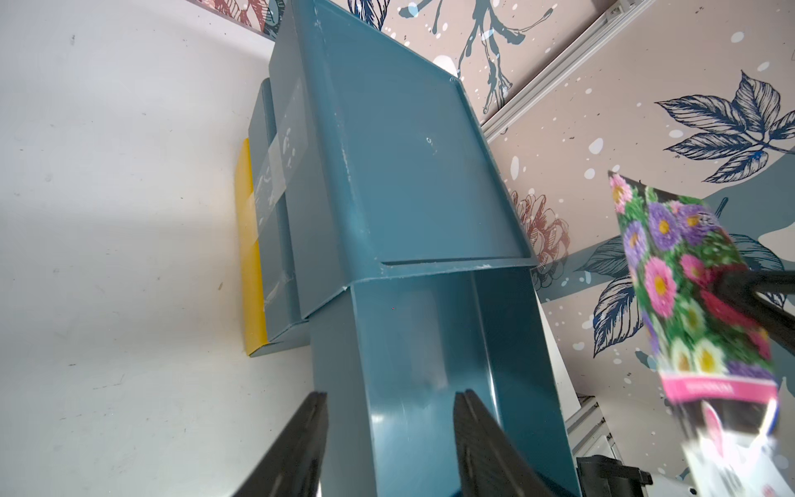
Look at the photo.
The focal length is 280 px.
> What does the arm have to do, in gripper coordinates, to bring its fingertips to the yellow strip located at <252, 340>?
Left 13.0 cm; down 10.3 cm; forward 12.9 cm.
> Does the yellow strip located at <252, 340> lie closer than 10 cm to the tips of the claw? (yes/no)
No.
